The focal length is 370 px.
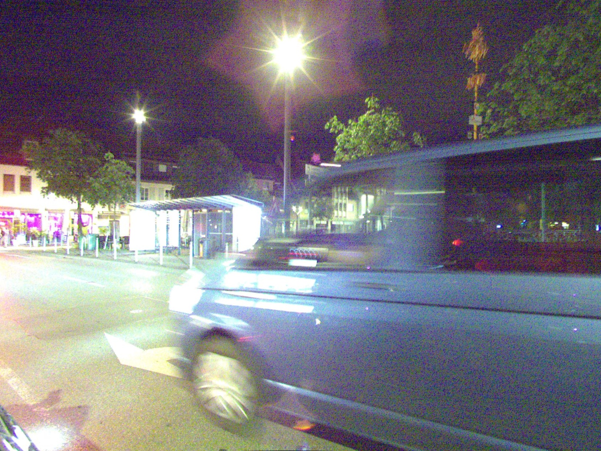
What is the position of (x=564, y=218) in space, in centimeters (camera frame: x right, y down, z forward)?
(115, -3, 166)

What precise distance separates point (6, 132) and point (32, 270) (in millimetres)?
29633

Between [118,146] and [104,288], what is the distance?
37.1 metres

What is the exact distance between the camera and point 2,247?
29022 mm

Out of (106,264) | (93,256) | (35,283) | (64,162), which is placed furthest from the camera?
(64,162)

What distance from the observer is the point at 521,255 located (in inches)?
65.6

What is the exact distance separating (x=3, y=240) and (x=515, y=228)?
37.0m

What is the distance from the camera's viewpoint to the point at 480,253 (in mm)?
2050

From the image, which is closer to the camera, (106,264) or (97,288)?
(97,288)

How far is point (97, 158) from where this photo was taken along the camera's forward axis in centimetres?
2855

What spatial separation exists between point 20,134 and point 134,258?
27.0m

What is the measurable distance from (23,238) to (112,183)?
55.2ft

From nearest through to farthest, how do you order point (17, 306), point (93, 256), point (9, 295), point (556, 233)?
point (556, 233) < point (17, 306) < point (9, 295) < point (93, 256)

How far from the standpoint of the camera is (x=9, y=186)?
107 feet

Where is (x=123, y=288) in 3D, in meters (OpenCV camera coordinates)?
(-4.32, 1.50, 9.02)

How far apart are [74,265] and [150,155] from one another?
29.1m

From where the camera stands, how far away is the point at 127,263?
15.4 m

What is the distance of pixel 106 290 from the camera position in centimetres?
864

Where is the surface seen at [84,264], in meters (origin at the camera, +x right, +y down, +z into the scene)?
(-9.35, 1.64, 15.98)

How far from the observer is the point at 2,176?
32.0 m

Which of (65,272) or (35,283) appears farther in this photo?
(65,272)

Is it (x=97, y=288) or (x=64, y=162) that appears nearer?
(x=97, y=288)

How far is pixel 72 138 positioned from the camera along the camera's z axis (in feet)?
83.5
